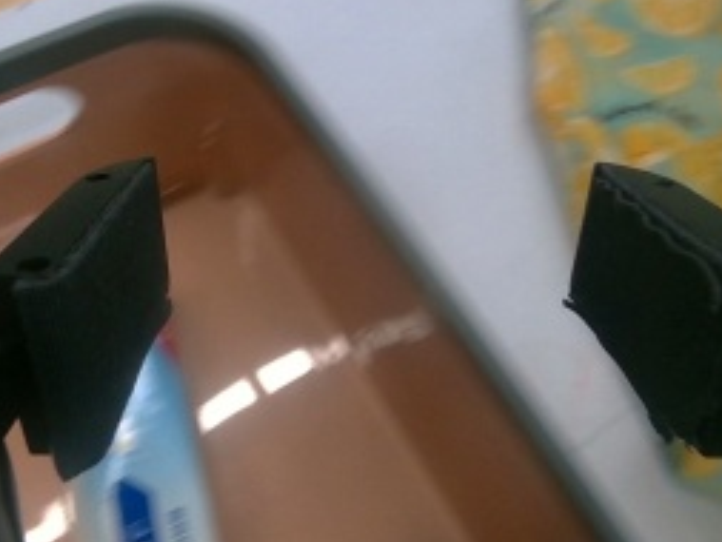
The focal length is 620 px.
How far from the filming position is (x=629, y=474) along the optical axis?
21.8 centimetres

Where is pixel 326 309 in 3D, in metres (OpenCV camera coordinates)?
(-0.013, 0.014, 0.230)

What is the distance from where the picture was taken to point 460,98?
0.28 m

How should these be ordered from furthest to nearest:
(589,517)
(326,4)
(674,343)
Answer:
(326,4) → (589,517) → (674,343)

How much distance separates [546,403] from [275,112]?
5.49 inches

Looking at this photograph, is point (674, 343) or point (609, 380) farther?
point (609, 380)

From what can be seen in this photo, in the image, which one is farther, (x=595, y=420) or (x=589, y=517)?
(x=595, y=420)

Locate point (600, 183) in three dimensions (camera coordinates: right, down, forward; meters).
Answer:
(0.039, -0.014, 0.103)

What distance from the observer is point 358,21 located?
292mm

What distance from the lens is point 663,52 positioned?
0.923ft

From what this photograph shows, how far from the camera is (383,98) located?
10.83 inches

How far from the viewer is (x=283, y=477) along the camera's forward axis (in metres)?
0.21

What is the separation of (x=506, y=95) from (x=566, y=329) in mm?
111

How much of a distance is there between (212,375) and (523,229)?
0.444 ft

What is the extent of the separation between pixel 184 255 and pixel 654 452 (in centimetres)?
18.4

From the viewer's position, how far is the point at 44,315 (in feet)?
0.24

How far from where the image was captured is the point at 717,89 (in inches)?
10.89

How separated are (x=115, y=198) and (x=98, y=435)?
0.114 ft

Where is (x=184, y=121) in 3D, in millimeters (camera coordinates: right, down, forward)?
(-63, -53, 216)

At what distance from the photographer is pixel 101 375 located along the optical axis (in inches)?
3.37

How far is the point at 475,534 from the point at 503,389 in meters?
0.07

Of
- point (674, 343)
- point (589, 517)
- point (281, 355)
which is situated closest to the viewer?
point (674, 343)
